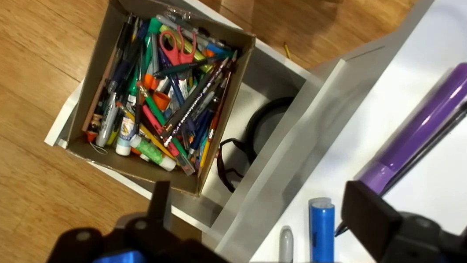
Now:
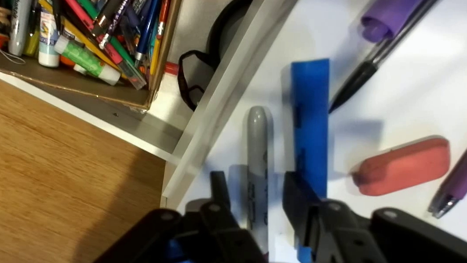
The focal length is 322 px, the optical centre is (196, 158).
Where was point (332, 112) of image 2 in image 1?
[337, 236]
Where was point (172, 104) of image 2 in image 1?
[210, 181]
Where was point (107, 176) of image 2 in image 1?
hidden
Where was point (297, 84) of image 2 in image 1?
[313, 220]
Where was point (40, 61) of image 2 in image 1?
[116, 151]
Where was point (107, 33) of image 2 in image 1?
[170, 135]
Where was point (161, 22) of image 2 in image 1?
[212, 129]
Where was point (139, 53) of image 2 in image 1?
[192, 149]
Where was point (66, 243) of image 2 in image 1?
out of view
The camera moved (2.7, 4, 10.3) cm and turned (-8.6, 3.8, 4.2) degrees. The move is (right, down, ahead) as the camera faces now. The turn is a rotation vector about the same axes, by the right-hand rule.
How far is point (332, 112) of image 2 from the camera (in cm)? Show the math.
Same point in image 1: (337, 236)
Lens distortion: small
Corrected for the turn = (337, 236) rotated by (8.6, -3.8, -4.2) degrees = (313, 176)
Parallax in y = 176 - 112 = 64 px
Pixels from centre = 176 - 158 = 18 px
Depth = (focal length · move down - pixels from centre · move ahead) / parallax = (322 · 4 - 18 · 10.3) / 64 = (1288 - 185.4) / 64 = 1102.6 / 64 = 17.2 cm
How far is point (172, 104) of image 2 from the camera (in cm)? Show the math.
Same point in image 1: (210, 181)
Lens distortion: small
Corrected for the turn = (210, 181) rotated by (8.6, -3.8, -4.2) degrees = (188, 132)
Parallax in y = 132 - 104 = 28 px
Pixels from centre = 132 - 158 = -26 px
Depth = (focal length · move down - pixels from centre · move ahead) / parallax = (322 · 4 - (-26) · 10.3) / 28 = (1288 - (-267.8)) / 28 = 1555.8 / 28 = 55.6 cm
